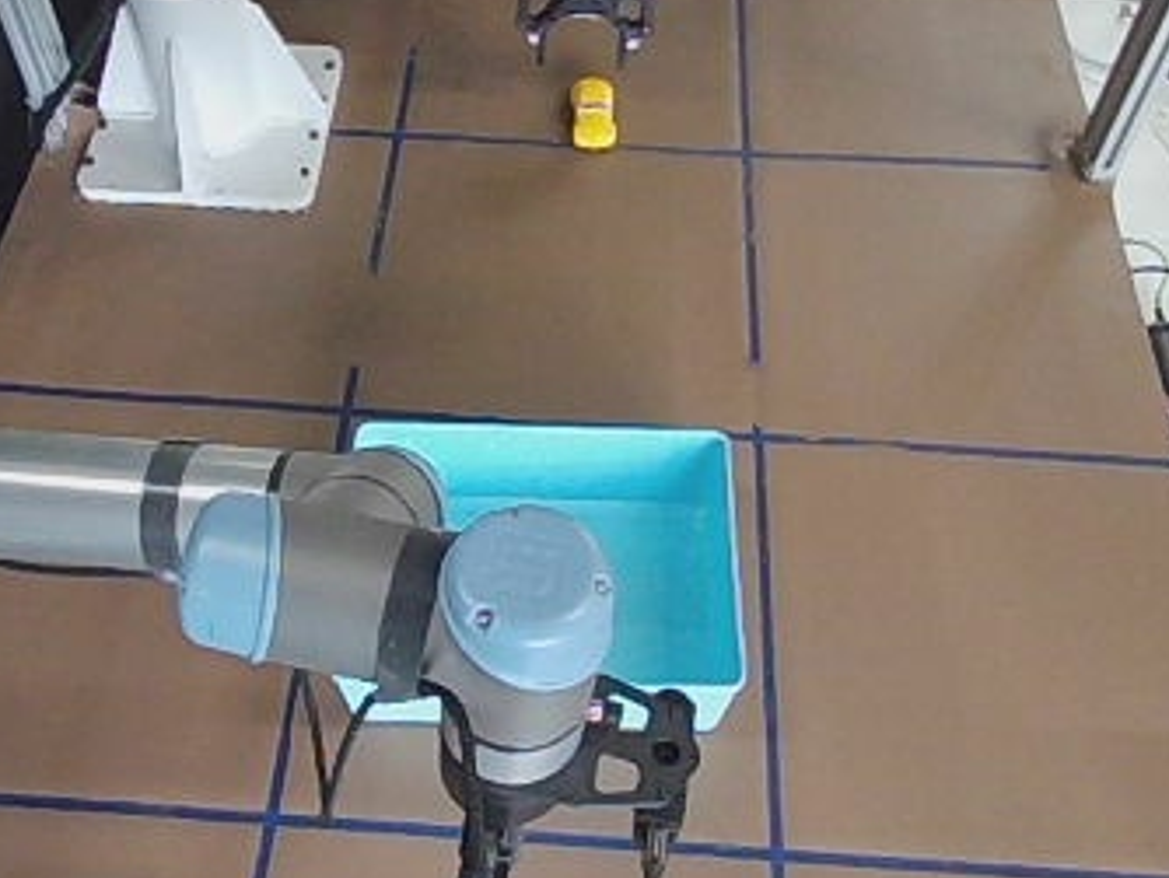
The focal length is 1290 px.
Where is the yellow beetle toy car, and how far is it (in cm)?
(593, 96), 147.4 cm
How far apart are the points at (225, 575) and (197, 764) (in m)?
0.54
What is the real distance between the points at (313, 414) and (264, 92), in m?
0.41
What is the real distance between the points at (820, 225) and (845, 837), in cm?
67.6
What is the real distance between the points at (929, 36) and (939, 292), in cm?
42.5
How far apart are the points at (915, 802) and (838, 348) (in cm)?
47.2
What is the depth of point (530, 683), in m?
0.56
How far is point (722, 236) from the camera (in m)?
1.39
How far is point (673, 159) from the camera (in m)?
1.46
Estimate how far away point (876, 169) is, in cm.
145.4
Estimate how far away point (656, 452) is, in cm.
114.1
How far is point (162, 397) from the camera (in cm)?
126.5
